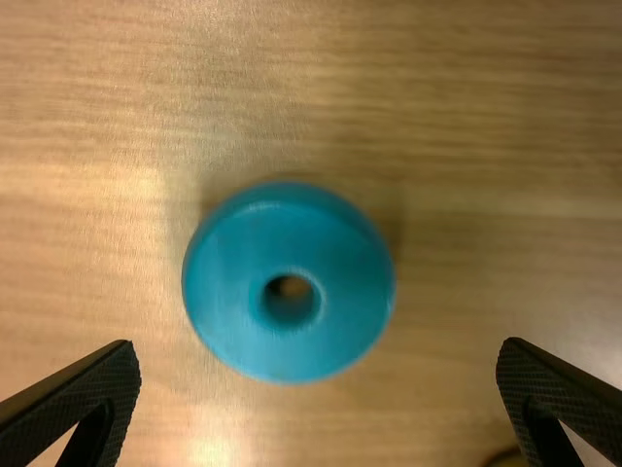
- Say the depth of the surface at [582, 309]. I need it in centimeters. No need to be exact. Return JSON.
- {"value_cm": 13}
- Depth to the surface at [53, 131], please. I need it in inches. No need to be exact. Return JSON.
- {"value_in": 4}
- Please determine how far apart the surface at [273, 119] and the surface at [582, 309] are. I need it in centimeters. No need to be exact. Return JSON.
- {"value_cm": 12}
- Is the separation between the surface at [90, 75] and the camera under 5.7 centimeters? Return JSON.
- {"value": false}
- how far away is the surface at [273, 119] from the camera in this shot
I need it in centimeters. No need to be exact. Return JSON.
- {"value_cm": 11}
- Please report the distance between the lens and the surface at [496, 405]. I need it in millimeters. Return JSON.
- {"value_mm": 145}
